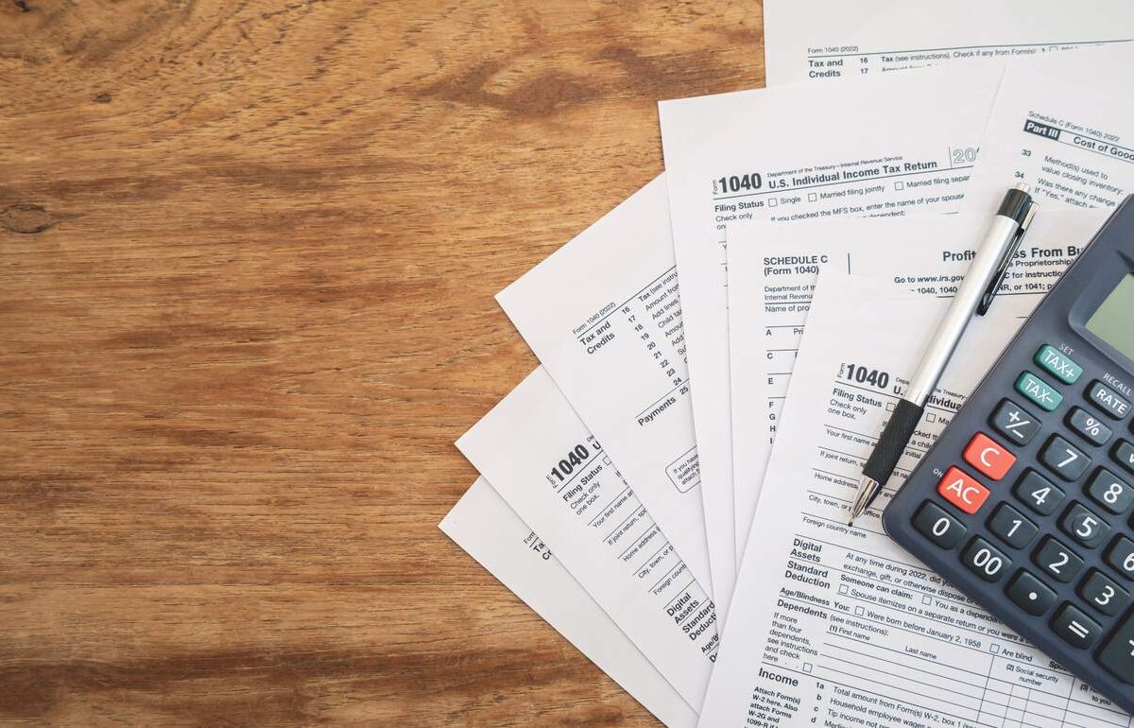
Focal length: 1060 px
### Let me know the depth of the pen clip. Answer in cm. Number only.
38.8

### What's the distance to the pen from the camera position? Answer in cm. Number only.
38.7

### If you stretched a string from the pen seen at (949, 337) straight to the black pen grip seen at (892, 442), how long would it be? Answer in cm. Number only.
4.3

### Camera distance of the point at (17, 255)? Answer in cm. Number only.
42.4

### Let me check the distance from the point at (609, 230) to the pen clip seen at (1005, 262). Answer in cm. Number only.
14.6

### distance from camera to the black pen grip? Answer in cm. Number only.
38.4

